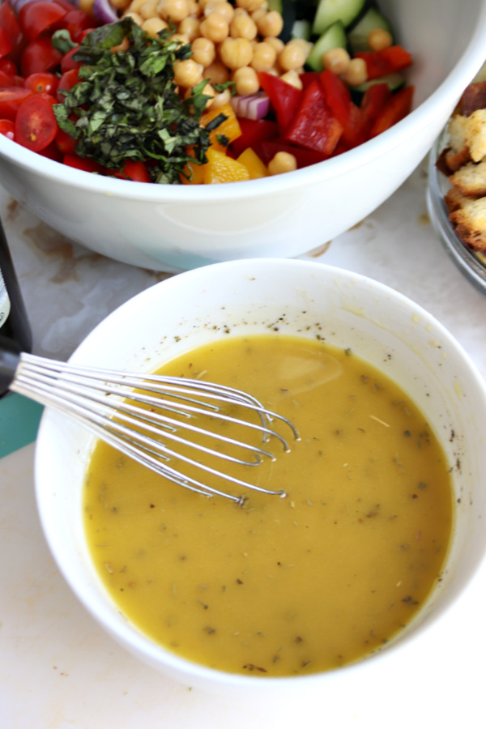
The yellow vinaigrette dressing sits 0.374 m from the camera.
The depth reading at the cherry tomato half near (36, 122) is 0.392 m.
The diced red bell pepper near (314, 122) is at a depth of 0.406 m.
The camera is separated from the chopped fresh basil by 0.394 m.
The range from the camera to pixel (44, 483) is 0.349 m.
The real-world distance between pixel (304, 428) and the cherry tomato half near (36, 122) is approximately 0.161 m.
